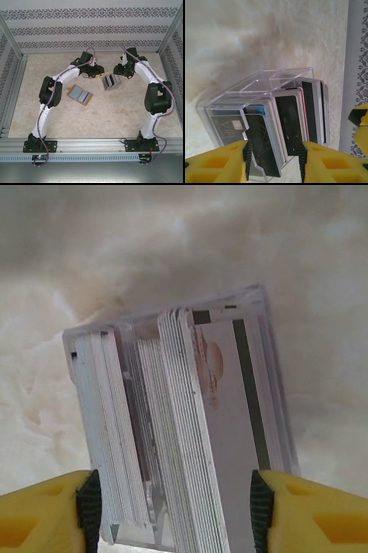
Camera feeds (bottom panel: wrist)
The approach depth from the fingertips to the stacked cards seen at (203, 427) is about 0.031 metres.
